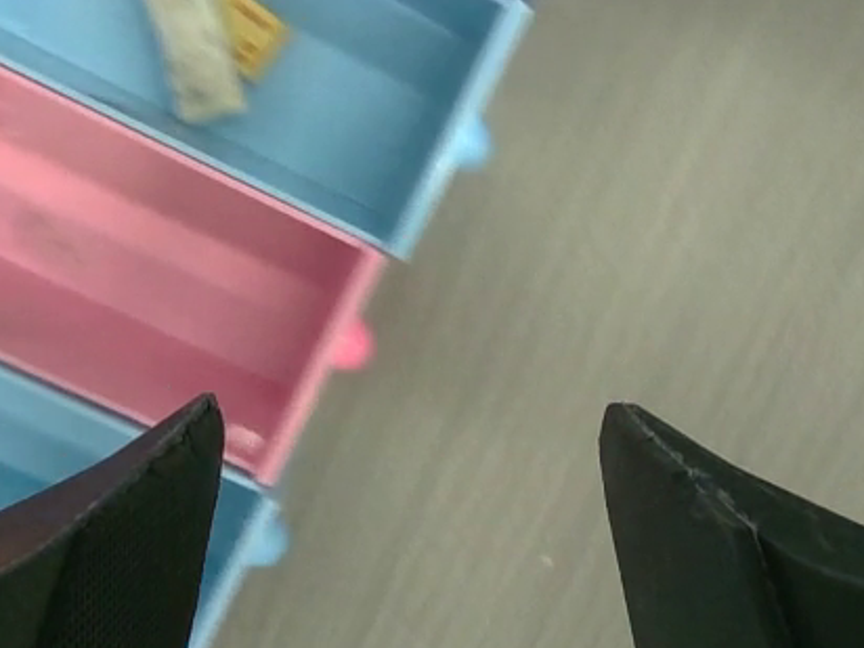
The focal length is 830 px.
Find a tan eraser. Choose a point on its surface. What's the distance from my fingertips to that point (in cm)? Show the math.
Where the fingertips would meet: at (419, 411), depth ≈ 14.9 cm
Tan eraser: at (181, 3), depth ≈ 24.7 cm
Ahead = object depth - fingertip depth = 24.7 - 14.9 = 9.8 cm
Right of the fingertips ≈ -7.4 cm
Down from the fingertips ≈ -11.1 cm
Total distance = sqrt(ahead^2 + right^2 + down^2) = sqrt(9.8^2 + (-7.4)^2 + (-11.1)^2) = 16.6 cm
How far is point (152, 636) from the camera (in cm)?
10.8
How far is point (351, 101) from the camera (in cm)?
28.2
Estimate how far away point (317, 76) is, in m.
0.280
